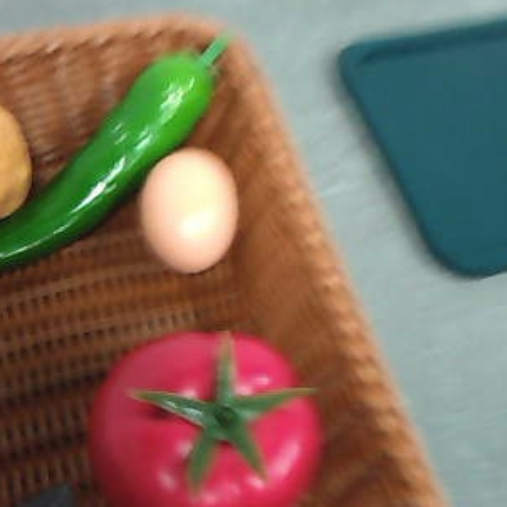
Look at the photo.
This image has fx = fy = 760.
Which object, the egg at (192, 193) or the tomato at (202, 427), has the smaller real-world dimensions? The egg.
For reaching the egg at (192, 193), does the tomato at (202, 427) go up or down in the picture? Up.
